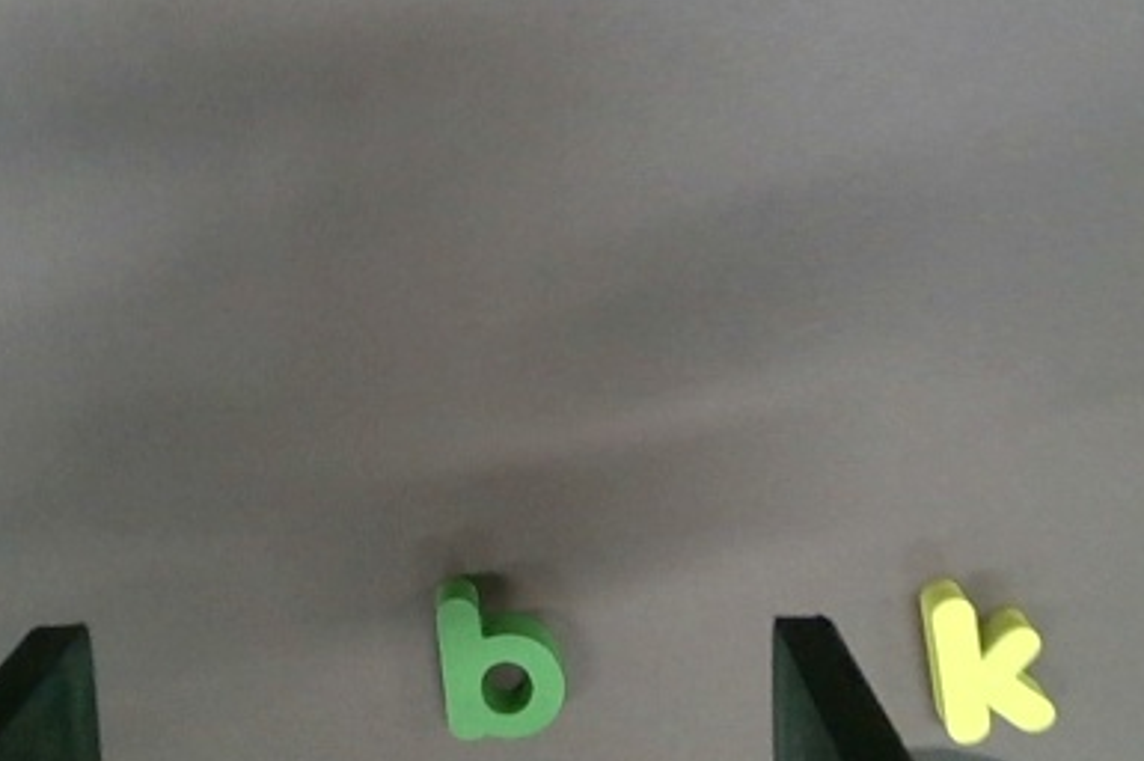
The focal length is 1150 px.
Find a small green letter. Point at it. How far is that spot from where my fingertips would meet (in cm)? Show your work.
Where the fingertips would meet: pixel (435, 637), depth ~ 16.4 cm
Small green letter: pixel (500, 667), depth ~ 23.6 cm
Forward = object depth - fingertip depth = 23.6 - 16.4 = 7.2 cm
Right of the fingertips ~ 0.9 cm
Down from the fingertips ~ 3.2 cm
Total distance = sqrt(forward**2 + right**2 + down**2) = sqrt(7.2**2 + 0.9**2 + 3.2**2) = 7.9 cm
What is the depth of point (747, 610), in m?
0.234
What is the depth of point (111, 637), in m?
0.234
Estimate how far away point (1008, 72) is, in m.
0.210
